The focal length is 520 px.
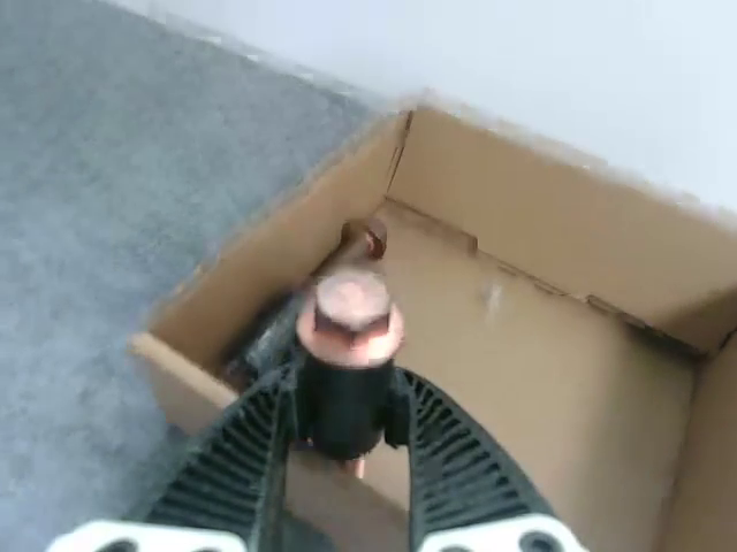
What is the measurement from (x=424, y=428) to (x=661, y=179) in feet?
0.76

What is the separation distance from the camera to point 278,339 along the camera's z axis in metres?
0.18

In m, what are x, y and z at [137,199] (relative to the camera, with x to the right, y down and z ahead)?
(-0.113, -0.035, 0.240)

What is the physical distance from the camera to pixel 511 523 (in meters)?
0.07

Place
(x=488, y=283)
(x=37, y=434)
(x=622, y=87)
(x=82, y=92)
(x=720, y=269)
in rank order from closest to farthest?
1. (x=37, y=434)
2. (x=720, y=269)
3. (x=488, y=283)
4. (x=622, y=87)
5. (x=82, y=92)

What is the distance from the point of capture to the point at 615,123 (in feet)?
0.86

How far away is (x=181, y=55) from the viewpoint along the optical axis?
1.060 ft

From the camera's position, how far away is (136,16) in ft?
1.14

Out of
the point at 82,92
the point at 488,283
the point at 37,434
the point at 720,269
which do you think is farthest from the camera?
the point at 82,92

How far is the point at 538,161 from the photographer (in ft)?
0.68

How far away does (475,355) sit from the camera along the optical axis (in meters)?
0.20

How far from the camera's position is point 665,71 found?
238mm

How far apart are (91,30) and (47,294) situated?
21.6cm

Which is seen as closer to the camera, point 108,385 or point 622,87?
point 108,385

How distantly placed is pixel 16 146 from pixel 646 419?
0.31 meters

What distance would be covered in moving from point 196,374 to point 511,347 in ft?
0.41

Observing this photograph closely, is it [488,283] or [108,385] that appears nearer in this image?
[108,385]

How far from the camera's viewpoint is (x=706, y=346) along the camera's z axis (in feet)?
0.67

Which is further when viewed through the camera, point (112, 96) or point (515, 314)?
point (112, 96)

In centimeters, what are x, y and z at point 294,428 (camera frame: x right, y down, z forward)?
(-1.8, 3.1, 10.7)

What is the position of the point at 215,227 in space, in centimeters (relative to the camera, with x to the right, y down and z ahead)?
(-7.5, -2.2, 23.5)

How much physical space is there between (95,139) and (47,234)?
0.218 ft

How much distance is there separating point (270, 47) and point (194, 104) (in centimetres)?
6.9
